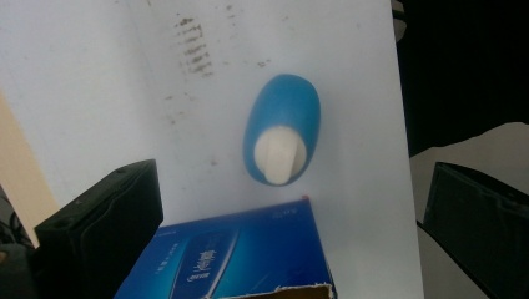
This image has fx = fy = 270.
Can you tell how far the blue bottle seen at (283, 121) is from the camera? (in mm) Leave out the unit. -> 176
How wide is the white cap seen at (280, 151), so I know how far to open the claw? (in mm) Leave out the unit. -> 32
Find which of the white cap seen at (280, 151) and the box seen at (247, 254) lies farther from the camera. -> box
